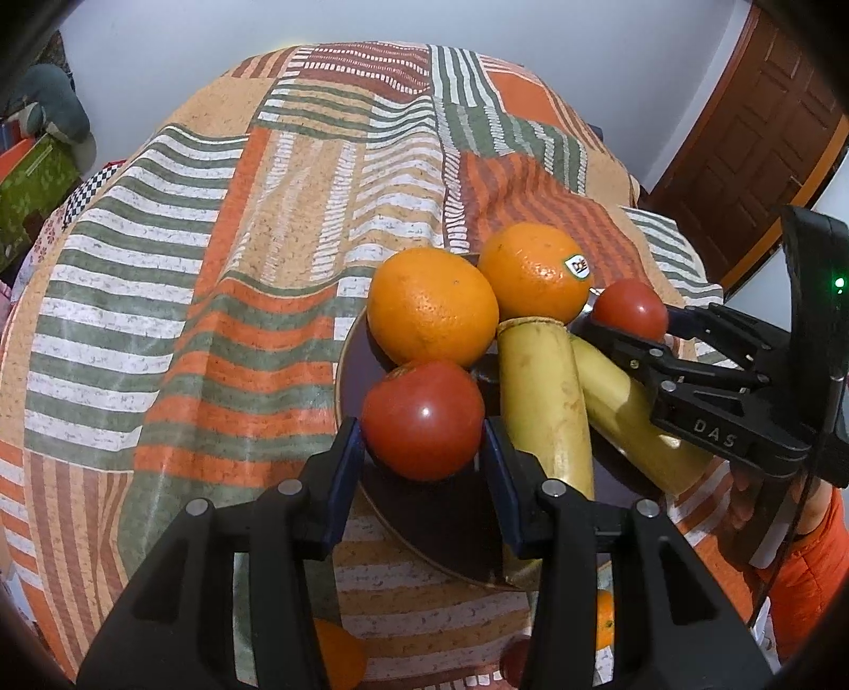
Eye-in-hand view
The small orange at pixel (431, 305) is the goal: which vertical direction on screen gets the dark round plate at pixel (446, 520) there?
up

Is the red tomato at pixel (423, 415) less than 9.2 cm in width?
yes

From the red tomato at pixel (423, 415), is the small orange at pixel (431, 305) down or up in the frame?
up

